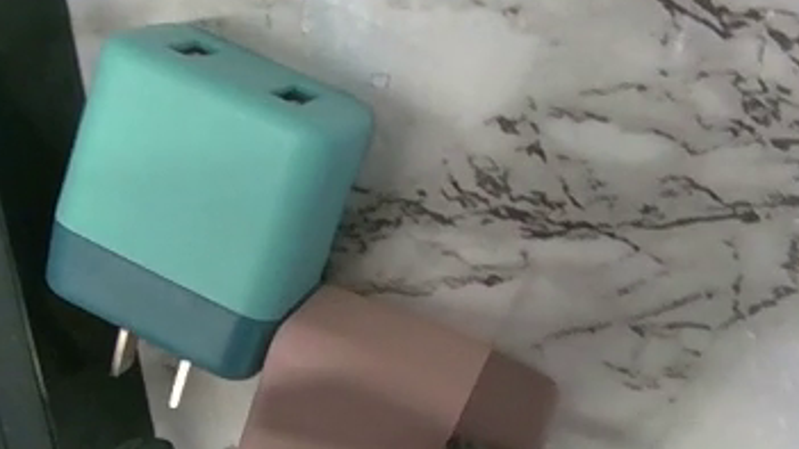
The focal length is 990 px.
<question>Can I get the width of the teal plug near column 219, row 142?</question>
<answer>Something like 43 millimeters.</answer>
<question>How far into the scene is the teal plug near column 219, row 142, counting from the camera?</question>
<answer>Estimated at 146 millimeters.</answer>
